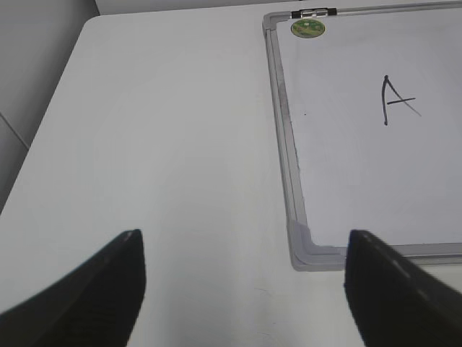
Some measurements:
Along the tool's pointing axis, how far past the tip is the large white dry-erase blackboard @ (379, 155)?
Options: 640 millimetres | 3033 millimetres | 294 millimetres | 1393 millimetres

294 millimetres

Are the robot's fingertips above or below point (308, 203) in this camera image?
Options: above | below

below

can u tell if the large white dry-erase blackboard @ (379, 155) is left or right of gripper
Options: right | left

right

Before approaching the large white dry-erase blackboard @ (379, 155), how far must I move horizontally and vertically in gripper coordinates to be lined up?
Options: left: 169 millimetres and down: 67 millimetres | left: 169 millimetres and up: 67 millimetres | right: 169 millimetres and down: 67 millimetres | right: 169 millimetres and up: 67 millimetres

right: 169 millimetres and down: 67 millimetres

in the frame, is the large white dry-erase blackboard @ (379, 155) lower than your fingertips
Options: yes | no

no

